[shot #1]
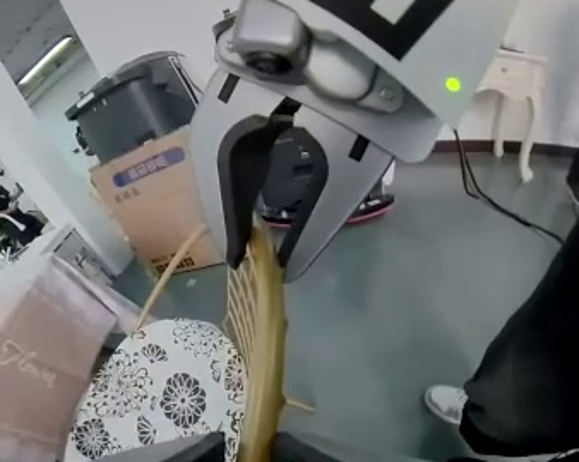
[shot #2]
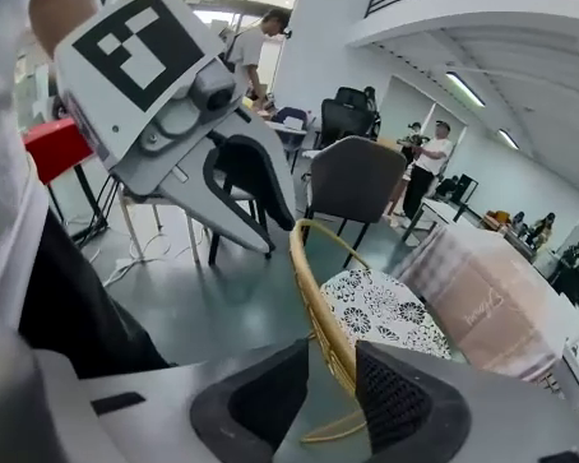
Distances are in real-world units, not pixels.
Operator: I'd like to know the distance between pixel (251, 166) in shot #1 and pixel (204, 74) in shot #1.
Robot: 65.4 inches
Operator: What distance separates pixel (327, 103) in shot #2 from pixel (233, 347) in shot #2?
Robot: 78.5 inches
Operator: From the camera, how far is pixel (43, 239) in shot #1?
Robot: 49.6 inches
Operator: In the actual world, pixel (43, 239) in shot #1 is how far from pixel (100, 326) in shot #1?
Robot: 49.9 inches
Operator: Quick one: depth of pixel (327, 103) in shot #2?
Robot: 63.6 inches
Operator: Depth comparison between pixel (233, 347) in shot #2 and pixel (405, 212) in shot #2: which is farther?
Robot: pixel (405, 212) in shot #2
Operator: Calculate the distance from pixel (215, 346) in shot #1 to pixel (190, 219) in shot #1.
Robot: 37.7 inches
